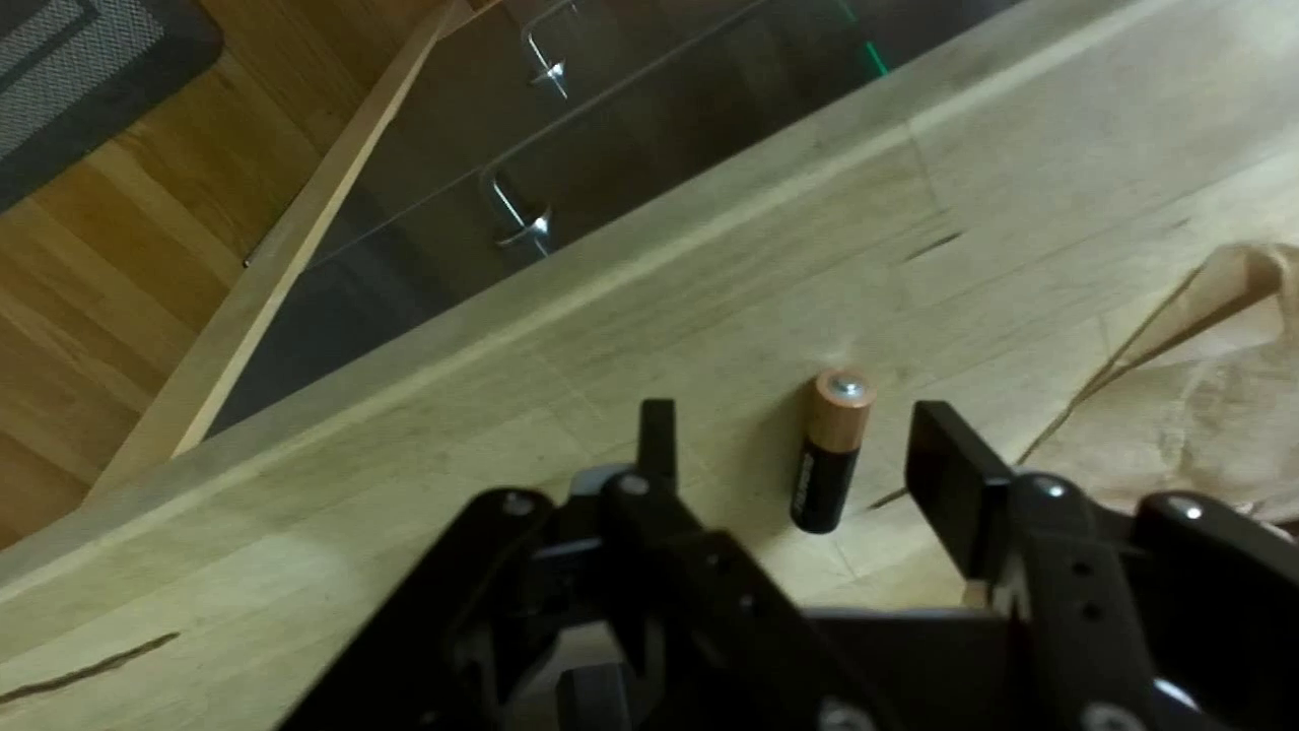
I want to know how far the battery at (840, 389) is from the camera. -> I'd say 17.8 centimeters.
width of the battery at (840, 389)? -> Somewhere near 1.3 centimeters.
